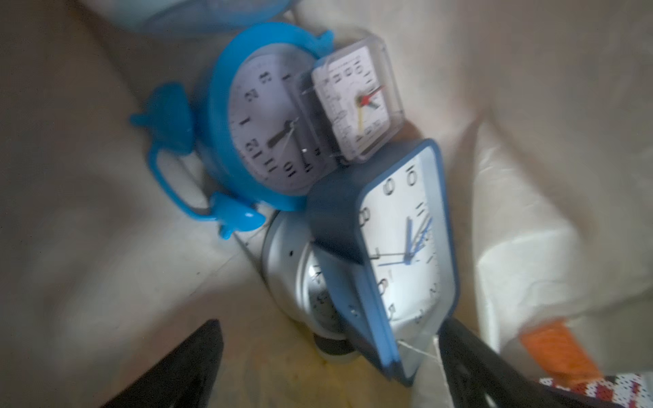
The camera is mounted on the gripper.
Which has the larger depth value, pixel (106, 92) or pixel (149, 264)?
pixel (149, 264)
Which has the larger depth value, pixel (439, 306) or pixel (277, 68)?
pixel (439, 306)
Which has the larger depth value, pixel (402, 343) or pixel (278, 48)?
pixel (402, 343)
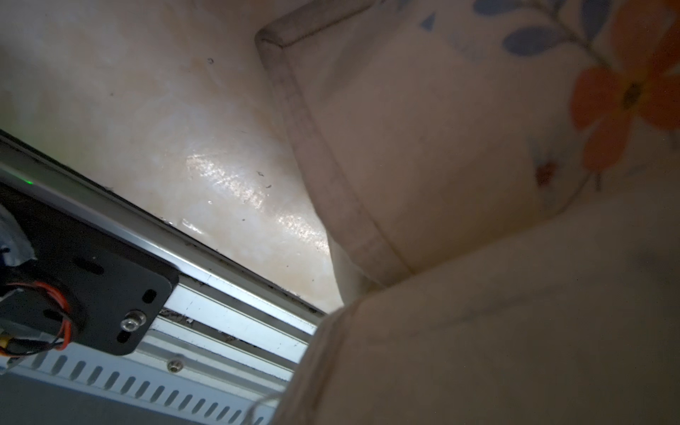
Which has the larger depth value, pixel (155, 401) or pixel (172, 277)?
pixel (155, 401)
Which has the larger depth value, pixel (116, 379) or pixel (284, 166)?
pixel (116, 379)
Which has the larger depth value, pixel (302, 216) or pixel (300, 343)?
pixel (300, 343)
